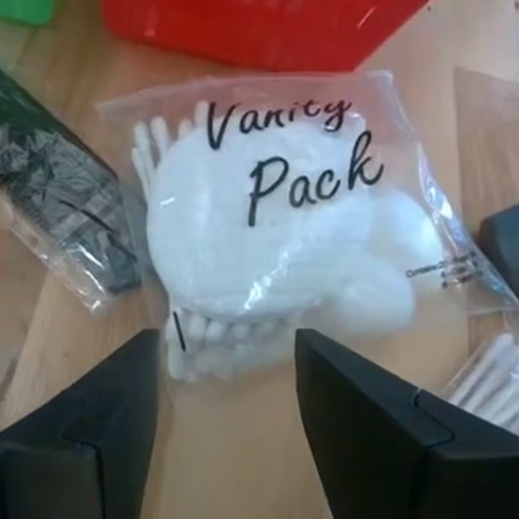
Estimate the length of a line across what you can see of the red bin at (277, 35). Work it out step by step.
Actual size ≈ 9.1 cm
Edges: (117, 35), (389, 35)
Size in the image = 389 - 117 = 272 px
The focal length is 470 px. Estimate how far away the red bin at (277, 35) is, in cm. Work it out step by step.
Distance from the camera = focal length * actual size / size in the image = 470 * 9.1 / 272 = 15.7 cm
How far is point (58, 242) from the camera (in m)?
0.137
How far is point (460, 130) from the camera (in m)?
0.178
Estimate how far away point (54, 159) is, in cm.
14.6
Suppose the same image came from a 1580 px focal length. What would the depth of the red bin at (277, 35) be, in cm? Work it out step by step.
Distance from the camera = focal length * actual size / size in the image = 1580 * 9.1 / 272 = 52.9 cm
